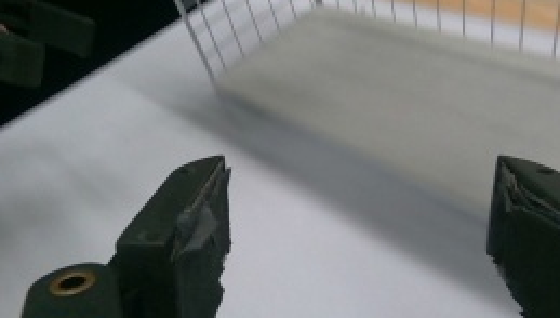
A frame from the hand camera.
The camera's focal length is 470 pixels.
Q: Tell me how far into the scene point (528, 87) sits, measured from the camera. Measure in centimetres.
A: ~32.1 centimetres.
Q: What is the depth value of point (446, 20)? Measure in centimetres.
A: ~40.9 centimetres.
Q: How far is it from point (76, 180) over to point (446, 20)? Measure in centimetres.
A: ~35.3 centimetres.
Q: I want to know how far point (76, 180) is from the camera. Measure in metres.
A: ~0.420 metres.
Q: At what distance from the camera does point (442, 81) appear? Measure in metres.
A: ~0.353 metres.
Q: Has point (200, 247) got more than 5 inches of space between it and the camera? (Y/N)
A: N.
